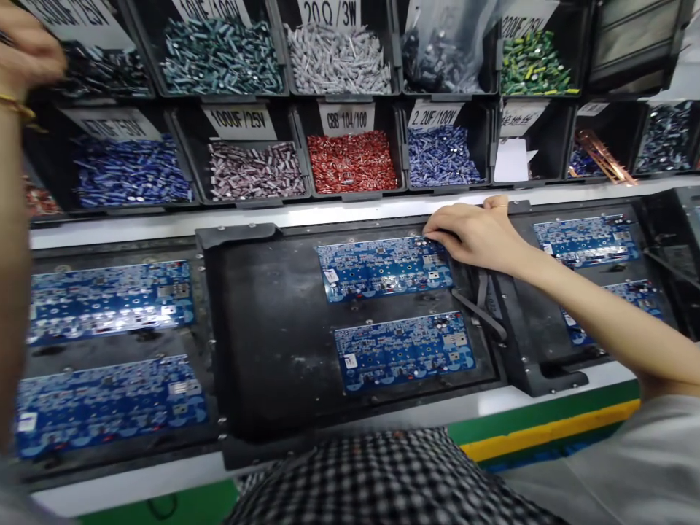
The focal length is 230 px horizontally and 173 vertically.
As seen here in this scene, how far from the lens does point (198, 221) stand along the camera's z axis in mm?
288

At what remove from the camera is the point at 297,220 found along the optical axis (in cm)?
29.5

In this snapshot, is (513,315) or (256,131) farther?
(256,131)

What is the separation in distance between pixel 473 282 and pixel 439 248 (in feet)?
0.237

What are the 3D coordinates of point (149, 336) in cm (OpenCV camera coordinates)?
(-21.7, 10.8, 27.9)

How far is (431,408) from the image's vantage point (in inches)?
10.24

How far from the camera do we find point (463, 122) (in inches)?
11.69

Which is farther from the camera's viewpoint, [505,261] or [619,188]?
[619,188]

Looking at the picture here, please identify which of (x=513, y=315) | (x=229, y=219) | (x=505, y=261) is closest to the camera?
(x=505, y=261)

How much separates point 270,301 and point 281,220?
0.129 m

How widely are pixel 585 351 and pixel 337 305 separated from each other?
343mm

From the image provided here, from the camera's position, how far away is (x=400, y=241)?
290mm

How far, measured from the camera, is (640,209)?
0.994 ft

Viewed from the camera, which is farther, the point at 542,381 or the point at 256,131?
the point at 256,131

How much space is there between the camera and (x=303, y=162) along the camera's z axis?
0.264 m

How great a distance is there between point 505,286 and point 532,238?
0.130 meters

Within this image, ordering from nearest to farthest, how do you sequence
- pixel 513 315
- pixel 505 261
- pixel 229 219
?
pixel 505 261
pixel 513 315
pixel 229 219

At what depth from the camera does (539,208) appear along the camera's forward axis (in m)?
0.291

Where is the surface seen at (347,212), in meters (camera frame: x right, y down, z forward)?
(-0.002, -0.084, 0.295)

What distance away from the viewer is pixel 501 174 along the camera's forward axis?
1.054ft

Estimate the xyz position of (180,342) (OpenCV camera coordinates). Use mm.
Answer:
(-183, 116, 275)

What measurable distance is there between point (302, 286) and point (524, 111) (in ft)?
1.396

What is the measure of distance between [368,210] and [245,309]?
216 mm
